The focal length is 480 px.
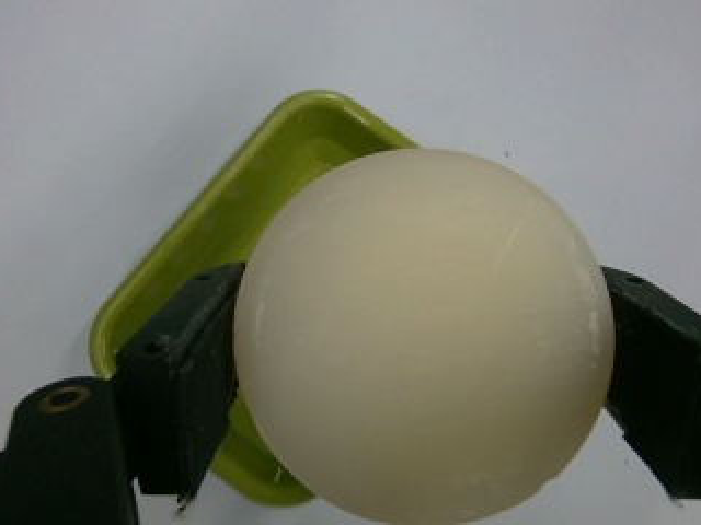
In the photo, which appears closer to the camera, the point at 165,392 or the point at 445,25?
the point at 165,392

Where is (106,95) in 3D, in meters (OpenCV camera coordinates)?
(-0.106, -0.073, 0.211)

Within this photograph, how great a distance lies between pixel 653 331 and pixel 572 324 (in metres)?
0.013

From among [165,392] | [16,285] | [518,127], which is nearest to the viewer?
[165,392]

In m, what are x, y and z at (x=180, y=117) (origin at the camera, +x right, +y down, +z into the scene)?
(-0.074, -0.064, 0.211)

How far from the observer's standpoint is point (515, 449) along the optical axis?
0.247ft

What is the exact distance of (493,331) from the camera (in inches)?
2.90

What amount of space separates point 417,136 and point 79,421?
18.5 cm

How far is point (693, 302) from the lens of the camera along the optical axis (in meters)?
0.208

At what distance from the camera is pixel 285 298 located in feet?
0.259

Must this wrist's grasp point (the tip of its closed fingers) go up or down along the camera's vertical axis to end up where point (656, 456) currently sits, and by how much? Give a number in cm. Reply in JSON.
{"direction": "down", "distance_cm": 2.3}

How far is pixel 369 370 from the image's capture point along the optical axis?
7.5 cm

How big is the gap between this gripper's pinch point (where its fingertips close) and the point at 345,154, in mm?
99

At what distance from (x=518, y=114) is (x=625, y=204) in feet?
0.215

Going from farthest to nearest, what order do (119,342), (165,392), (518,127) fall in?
(518,127) > (119,342) > (165,392)

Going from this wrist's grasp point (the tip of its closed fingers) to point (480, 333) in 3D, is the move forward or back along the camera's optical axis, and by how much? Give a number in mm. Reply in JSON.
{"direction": "back", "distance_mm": 39}

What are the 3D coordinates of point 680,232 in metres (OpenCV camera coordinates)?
(0.155, -0.014, 0.215)

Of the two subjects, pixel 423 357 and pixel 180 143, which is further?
pixel 180 143

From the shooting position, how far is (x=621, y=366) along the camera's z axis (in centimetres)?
8.3

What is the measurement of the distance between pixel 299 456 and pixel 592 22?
26.0 cm

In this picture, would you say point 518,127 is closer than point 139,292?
No

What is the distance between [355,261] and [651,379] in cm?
5.2

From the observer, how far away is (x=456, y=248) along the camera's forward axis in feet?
0.245

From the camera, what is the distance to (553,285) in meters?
0.075

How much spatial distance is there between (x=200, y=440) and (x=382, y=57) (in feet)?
0.654

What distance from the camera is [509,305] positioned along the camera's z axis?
2.91 inches

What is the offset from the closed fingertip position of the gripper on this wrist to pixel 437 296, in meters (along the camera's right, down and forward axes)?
(-0.001, -0.002, -0.039)
